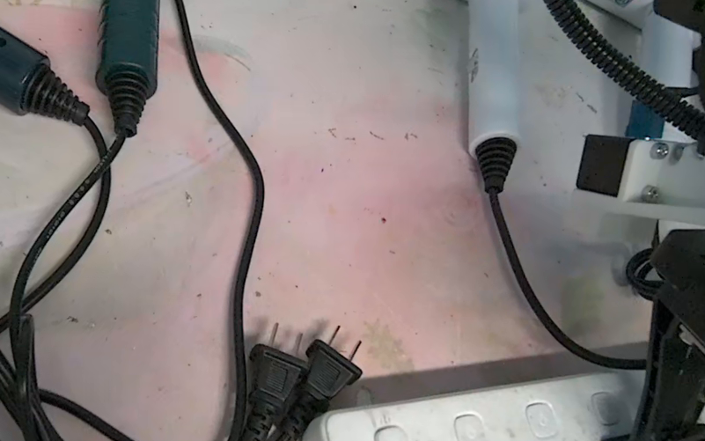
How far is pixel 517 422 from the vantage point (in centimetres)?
29.0

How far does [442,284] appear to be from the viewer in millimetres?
348

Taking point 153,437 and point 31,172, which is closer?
point 153,437

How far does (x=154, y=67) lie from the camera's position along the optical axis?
12.17 inches

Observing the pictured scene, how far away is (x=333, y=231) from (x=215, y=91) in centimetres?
10.5

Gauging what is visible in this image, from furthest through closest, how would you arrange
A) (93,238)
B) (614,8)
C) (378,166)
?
(614,8), (378,166), (93,238)

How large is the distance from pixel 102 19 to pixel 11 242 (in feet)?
0.41

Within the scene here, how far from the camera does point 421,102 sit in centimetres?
41.2

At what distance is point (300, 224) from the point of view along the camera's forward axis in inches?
12.89

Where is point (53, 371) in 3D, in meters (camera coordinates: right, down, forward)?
(-0.132, 0.062, 0.239)

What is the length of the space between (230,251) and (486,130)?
186 mm

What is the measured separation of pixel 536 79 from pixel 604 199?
20.6 centimetres

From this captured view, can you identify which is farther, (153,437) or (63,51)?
(63,51)

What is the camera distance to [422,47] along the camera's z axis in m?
0.44

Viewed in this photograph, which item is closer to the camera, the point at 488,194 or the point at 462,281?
the point at 462,281

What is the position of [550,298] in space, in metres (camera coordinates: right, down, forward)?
(0.115, 0.046, 0.377)

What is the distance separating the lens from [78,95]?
290mm

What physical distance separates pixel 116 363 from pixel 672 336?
0.23 m

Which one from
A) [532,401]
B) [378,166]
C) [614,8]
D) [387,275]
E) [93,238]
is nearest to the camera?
[93,238]

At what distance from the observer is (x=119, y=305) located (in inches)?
10.39

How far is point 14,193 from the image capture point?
26.8 cm

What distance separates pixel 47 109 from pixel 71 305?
3.85 inches

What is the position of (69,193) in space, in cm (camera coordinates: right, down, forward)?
(-14.3, -1.2, 28.0)
